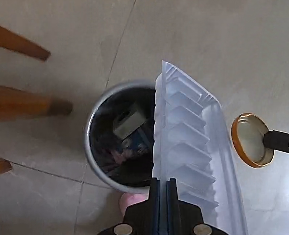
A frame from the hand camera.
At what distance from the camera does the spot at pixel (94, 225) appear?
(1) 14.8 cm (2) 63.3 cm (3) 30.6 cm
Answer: 2
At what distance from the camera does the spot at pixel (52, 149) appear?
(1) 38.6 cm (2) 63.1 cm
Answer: 2
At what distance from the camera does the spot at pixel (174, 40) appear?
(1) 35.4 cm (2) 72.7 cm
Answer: 2
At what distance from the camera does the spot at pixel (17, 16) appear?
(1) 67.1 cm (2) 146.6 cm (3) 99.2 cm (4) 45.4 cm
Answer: 1
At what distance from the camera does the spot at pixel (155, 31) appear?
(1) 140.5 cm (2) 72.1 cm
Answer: 2
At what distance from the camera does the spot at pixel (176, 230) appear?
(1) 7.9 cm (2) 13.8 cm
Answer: 1
